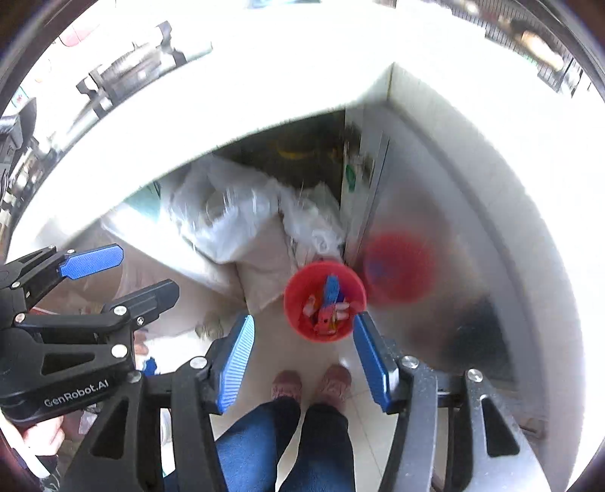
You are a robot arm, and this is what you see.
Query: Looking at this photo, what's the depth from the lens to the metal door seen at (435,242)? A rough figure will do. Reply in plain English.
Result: The camera is 21 centimeters from the metal door seen at (435,242).
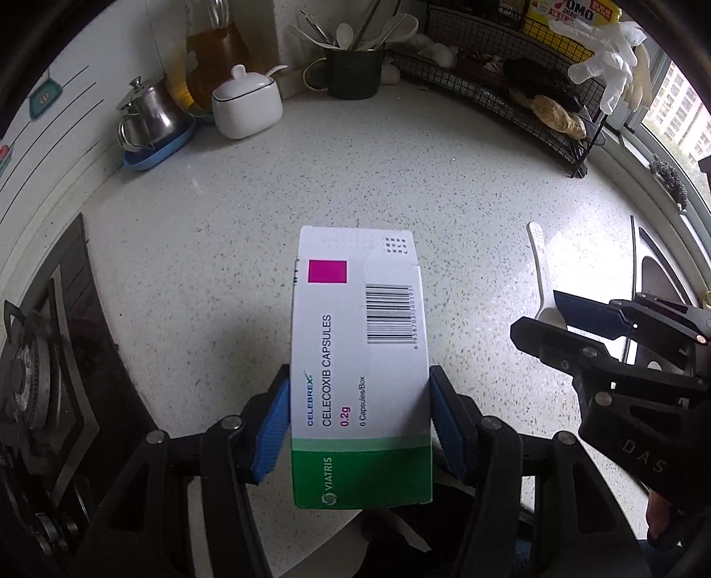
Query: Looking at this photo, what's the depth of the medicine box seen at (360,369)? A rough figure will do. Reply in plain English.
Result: The camera is 10 centimeters from the medicine box seen at (360,369).
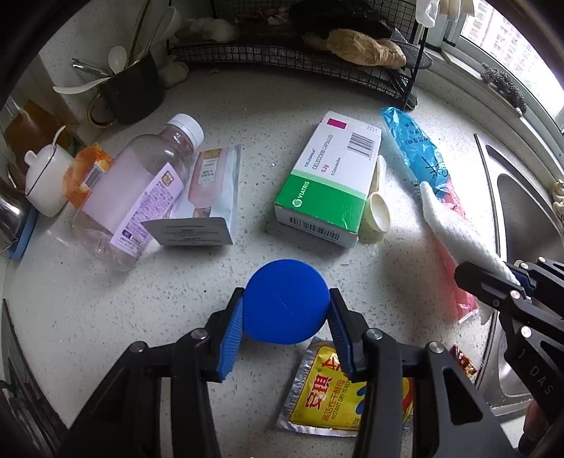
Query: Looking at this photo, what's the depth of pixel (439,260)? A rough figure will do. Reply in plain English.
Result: The camera is 15 centimeters from pixel (439,260).
